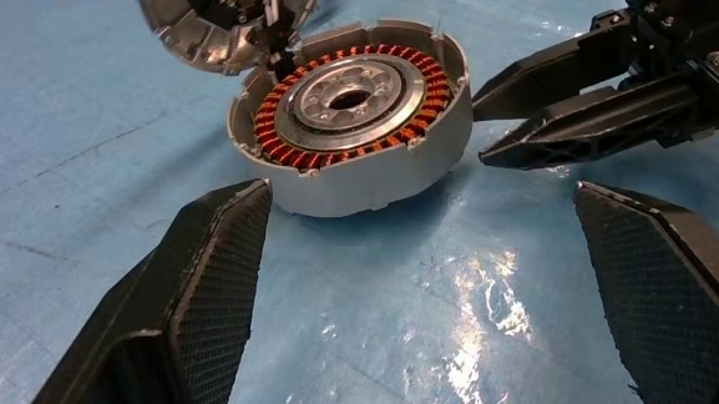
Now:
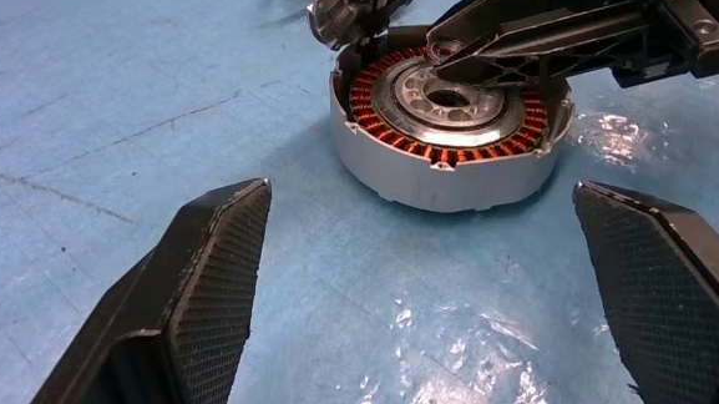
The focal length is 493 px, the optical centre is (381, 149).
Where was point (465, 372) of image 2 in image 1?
[387, 379]
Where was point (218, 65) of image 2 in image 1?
[144, 83]
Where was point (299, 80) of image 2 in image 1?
[227, 93]
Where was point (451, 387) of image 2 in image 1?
[374, 394]
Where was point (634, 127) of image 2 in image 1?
hidden
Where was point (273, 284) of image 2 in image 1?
hidden
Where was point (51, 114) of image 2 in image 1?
out of view
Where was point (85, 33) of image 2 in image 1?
[3, 58]
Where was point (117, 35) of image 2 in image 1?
[38, 58]
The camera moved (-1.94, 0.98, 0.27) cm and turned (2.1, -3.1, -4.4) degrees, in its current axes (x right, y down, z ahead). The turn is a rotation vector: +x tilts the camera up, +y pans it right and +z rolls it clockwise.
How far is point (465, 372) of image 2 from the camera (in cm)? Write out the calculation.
Same point in image 1: (387, 379)
Lens distortion: small
Without the rotation = (387, 379) rotated by (-2.1, 3.1, 4.4) degrees = (395, 402)
Shift in x = 395 − 465 = -70 px
Pixels from centre = 395 − 381 = 14 px
Depth = (focal length × move right − pixels from centre × move ahead) / shift = (493 × (-1.94) − 14 × 0.27) / (-70) = (-956.42 − 3.78) / (-70) = -960.2 / (-70) = 13.7 cm
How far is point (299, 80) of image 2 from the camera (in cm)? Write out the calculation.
Same point in image 1: (227, 93)
Lens distortion: small
Without the rotation = (227, 93) rotated by (-2.1, 3.1, 4.4) degrees = (260, 102)
Shift in x = 260 − 299 = -39 px
Pixels from centre = 260 − 381 = -121 px
Depth = (focal length × move right − pixels from centre × move ahead) / shift = (493 × (-1.94) − (-121) × 0.27) / (-39) = (-956.42 − (-32.67)) / (-39) = -923.75 / (-39) = 23.7 cm
